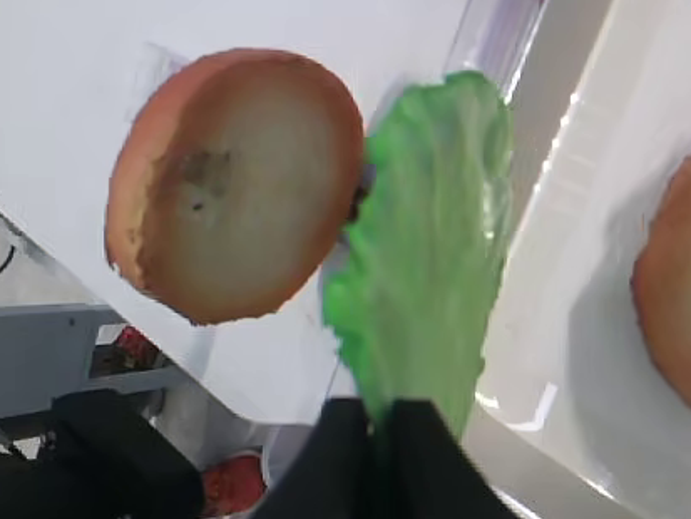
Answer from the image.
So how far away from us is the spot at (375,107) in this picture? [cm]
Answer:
Estimated at 30.9cm.
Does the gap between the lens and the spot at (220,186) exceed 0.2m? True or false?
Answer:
true
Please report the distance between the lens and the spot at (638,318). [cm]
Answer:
About 22.6cm.
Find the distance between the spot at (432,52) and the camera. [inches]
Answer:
Around 11.5in.
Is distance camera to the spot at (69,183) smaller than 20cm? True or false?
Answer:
false
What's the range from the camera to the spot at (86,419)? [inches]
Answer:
Around 15.9in.
